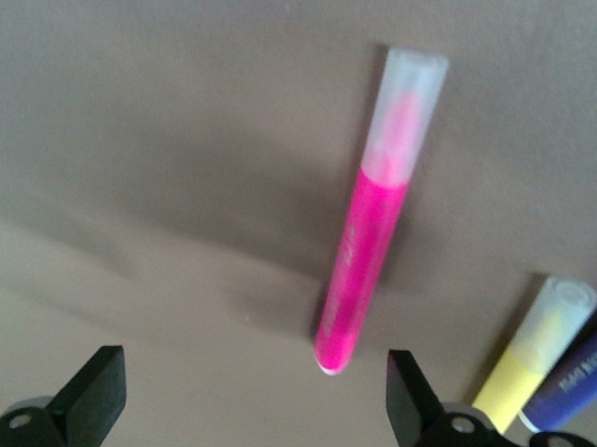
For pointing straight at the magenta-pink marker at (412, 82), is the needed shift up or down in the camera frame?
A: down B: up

B

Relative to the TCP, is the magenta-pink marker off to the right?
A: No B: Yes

B

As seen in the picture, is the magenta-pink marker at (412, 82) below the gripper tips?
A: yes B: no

B

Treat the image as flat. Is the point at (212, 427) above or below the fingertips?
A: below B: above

A

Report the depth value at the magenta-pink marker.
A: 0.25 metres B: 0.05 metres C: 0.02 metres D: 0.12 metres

D

